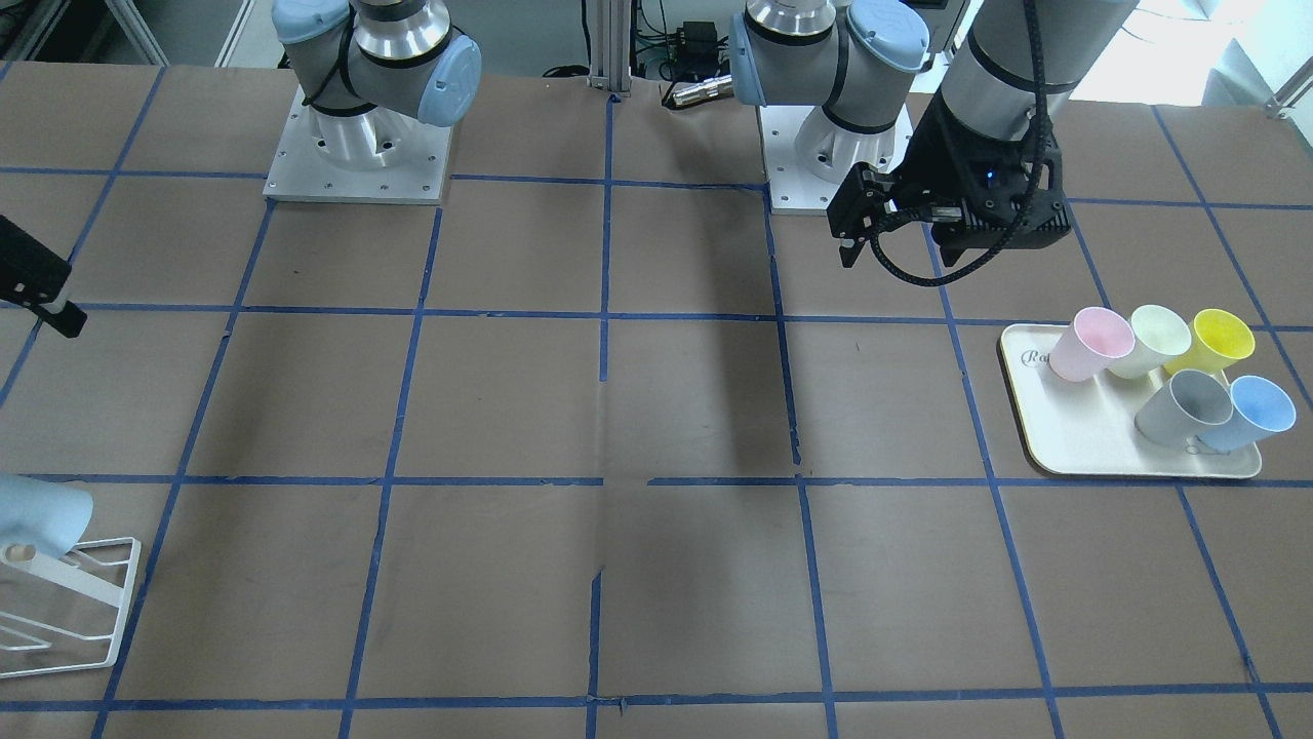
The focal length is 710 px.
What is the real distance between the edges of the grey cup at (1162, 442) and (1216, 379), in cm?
9.8
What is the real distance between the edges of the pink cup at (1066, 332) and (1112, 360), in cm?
7.2
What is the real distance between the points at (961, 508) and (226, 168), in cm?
113.9
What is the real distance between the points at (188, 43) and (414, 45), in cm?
216.4
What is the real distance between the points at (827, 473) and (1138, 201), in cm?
72.3
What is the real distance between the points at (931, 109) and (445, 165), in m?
0.801
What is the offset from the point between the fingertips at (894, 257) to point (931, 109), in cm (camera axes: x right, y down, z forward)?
-2.2, -7.6, -14.2
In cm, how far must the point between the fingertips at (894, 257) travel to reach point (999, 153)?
16.3
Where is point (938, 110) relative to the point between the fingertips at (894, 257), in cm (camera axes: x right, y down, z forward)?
-2.0, -7.4, -14.7
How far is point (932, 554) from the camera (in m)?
0.828
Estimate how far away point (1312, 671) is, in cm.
77.8
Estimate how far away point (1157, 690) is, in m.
0.767
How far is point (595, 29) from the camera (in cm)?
110.4
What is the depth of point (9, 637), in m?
0.705
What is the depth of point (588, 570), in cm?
79.9
